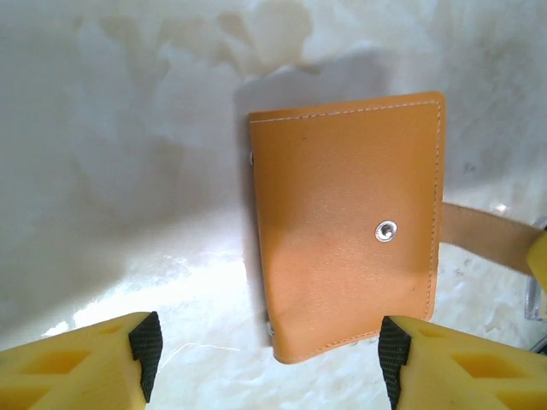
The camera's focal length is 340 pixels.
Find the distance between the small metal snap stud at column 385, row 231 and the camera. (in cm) ~14cm
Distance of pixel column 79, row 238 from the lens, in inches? ~4in
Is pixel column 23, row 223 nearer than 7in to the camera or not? yep
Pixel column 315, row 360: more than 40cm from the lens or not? nope
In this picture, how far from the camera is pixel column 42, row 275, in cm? ~10cm
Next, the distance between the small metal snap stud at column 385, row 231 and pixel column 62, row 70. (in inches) ~5in
